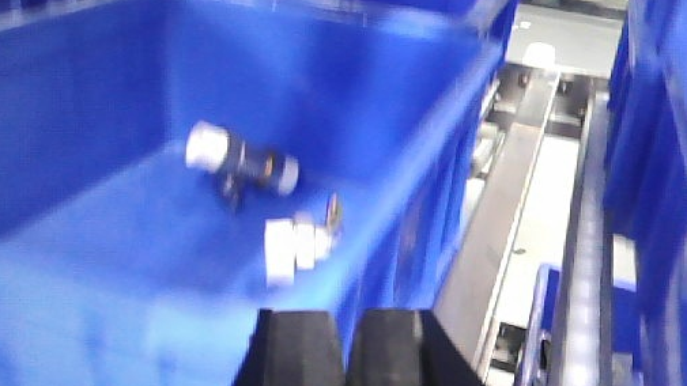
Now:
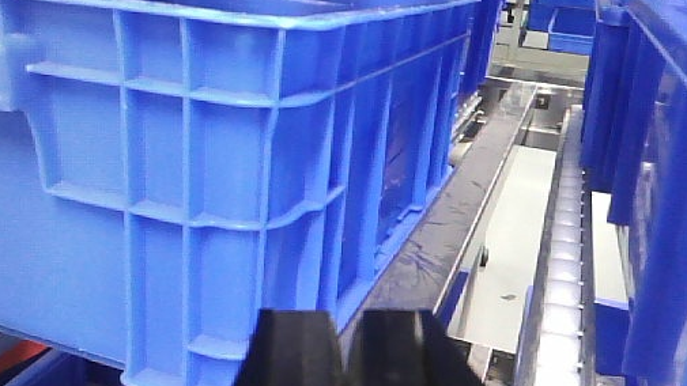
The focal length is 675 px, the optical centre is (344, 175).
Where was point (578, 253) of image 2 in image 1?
[596, 347]
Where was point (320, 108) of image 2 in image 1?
hidden
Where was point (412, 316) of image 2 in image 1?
on the gripper
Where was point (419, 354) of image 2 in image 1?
on the gripper
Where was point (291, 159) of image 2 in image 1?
out of view
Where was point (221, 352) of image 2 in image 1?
out of view
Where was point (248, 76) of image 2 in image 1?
out of view
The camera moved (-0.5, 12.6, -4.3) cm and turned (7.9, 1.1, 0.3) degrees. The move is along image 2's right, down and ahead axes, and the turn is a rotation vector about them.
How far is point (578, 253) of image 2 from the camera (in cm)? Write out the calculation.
Same point in image 1: (596, 347)
Lens distortion: small
With the camera's turn undone = (596, 347) rotated by (-7.9, -1.1, -0.3) degrees = (594, 447)
Parallax in y = 447 − 253 = 194 px
Pixels from centre = 447 − 175 = 272 px
Depth = (focal length × move down − pixels from centre × move ahead) / parallax = (675 × 12.6 − 272 × (-4.3)) / 194 = (8505 − (-1169.6)) / 194 = 9674.6 / 194 = 49.9 cm
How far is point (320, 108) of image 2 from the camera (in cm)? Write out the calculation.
Same point in image 1: hidden, so can't triangulate
Depth ≈ 26.1 cm
